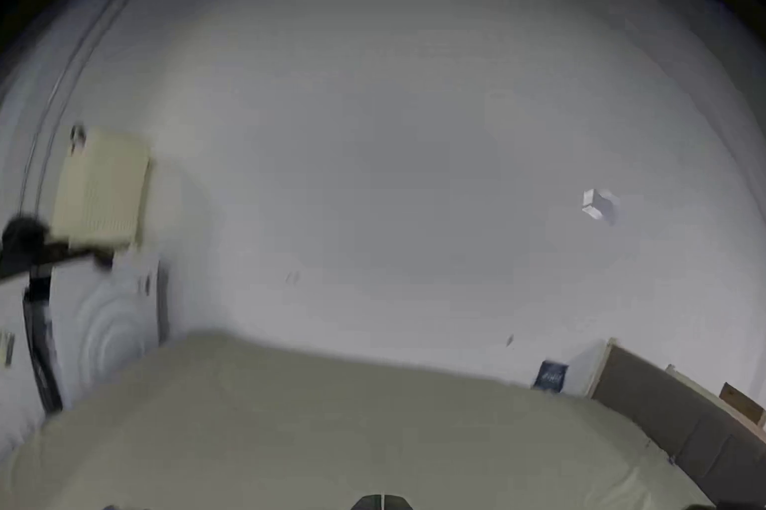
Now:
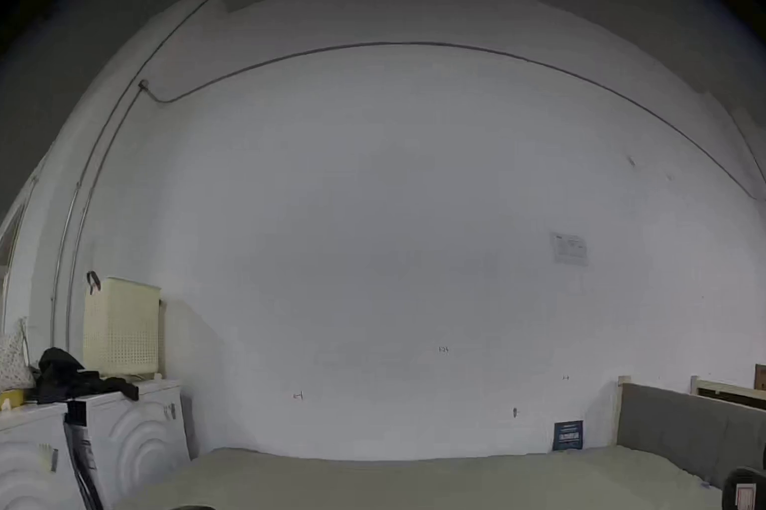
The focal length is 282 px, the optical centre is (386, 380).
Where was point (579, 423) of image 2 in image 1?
[564, 368]
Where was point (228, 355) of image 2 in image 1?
[218, 225]
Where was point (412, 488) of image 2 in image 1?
[409, 392]
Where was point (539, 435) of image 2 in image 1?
[526, 368]
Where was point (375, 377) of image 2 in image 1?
[382, 270]
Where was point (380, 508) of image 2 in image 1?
[381, 407]
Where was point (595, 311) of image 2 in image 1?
[606, 271]
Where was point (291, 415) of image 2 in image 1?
[281, 298]
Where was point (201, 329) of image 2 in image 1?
[191, 194]
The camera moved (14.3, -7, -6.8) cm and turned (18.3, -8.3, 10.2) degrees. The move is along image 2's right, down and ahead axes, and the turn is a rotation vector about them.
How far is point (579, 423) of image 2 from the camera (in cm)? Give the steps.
Match in image 1: (564, 368)
Lens distortion: too large to triangulate
Depth by eye ≈ 117.9 cm
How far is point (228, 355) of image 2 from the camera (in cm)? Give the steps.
Match in image 1: (218, 225)
Lens distortion: too large to triangulate
Depth by eye ≈ 123.4 cm
